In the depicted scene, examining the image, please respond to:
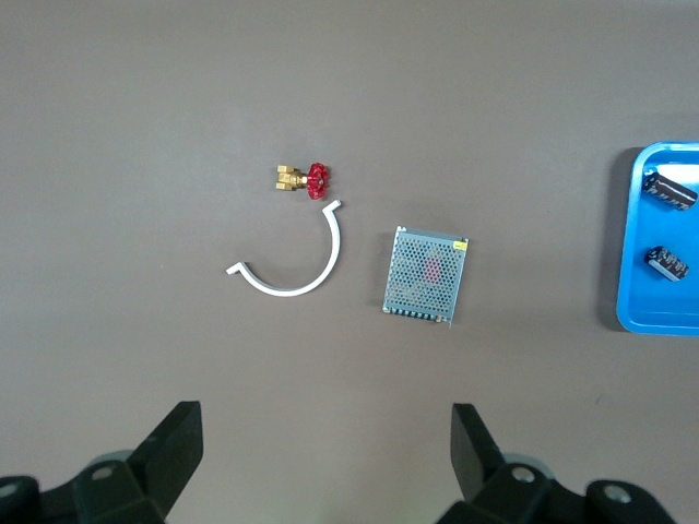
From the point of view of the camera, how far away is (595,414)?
2.111ft

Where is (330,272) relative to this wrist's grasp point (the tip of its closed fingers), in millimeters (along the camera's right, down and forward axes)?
(-24, -54, 480)

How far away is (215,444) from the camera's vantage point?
69.7cm

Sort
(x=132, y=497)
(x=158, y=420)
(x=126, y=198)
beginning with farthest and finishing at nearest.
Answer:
(x=158, y=420), (x=126, y=198), (x=132, y=497)

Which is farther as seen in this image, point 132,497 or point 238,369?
point 238,369

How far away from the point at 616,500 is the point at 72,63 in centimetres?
80.4

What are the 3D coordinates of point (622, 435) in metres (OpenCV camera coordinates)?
(0.413, 0.259, 0.644)

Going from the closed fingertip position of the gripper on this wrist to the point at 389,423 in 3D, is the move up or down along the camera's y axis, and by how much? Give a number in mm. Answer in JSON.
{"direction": "down", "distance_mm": 186}

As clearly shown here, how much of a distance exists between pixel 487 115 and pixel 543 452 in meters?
0.520

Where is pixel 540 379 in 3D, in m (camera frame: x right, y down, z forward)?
(0.285, 0.172, 0.643)

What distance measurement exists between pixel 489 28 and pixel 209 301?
1.879 ft

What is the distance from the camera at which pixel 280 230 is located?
641 mm

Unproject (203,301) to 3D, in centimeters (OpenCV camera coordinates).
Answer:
(-23.5, 5.5, 66.5)

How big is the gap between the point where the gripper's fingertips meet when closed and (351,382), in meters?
0.515

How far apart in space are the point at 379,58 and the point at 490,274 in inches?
13.82

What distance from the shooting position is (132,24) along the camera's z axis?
0.617m

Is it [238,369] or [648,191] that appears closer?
[648,191]

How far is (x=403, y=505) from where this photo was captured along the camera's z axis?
68.6 centimetres

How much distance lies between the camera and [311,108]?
61.4 cm

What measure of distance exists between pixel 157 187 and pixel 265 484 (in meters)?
0.511

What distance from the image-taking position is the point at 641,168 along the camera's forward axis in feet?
1.849

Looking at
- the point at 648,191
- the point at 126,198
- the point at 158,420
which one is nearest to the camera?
the point at 648,191

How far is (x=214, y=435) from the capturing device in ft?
2.279

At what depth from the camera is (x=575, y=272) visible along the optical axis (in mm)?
618

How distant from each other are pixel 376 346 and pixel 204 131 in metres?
0.416

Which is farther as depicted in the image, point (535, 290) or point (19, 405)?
point (19, 405)

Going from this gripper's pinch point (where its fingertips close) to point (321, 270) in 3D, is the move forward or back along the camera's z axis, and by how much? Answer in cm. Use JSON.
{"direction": "forward", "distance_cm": 48.0}
